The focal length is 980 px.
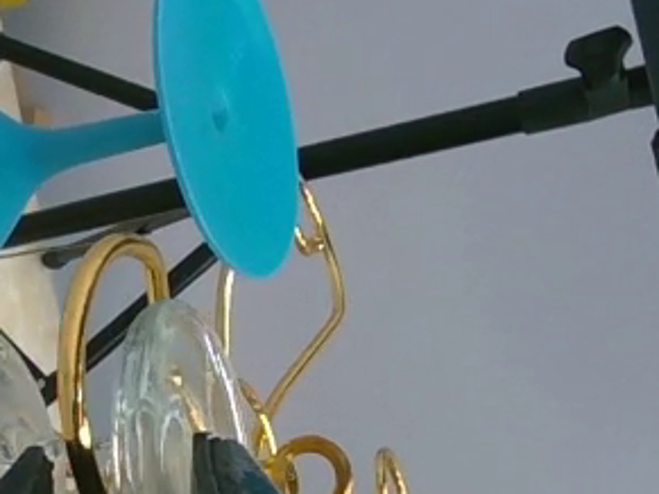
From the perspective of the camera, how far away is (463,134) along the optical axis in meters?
0.51

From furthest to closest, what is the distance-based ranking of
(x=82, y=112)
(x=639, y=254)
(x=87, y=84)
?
(x=82, y=112) > (x=639, y=254) > (x=87, y=84)

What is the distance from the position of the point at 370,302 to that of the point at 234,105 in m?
0.60

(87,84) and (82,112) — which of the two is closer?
(87,84)

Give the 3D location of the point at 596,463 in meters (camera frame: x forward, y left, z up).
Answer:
(0.779, -0.197, -0.165)

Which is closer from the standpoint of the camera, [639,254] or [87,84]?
[87,84]

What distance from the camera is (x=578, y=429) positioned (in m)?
0.78

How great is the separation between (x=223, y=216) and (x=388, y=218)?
2.002 feet

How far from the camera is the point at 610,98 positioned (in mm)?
488

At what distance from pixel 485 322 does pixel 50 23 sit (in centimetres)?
45.7

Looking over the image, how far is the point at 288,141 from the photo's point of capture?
0.25 m

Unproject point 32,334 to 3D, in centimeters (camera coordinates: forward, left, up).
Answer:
(75.5, 23.7, -6.9)

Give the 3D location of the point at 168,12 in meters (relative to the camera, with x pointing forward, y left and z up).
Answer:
(0.193, 0.032, 0.046)

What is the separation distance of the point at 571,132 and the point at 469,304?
0.482 feet

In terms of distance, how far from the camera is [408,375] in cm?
81.3

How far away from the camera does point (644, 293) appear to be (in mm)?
770

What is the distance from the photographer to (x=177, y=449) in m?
0.15

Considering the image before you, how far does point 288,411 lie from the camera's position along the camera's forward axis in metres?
0.84

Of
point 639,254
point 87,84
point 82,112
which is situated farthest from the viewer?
point 82,112

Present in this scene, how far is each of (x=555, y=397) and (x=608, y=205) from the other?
14.8 centimetres

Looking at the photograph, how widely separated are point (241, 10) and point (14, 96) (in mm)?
634

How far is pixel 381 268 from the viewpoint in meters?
0.81
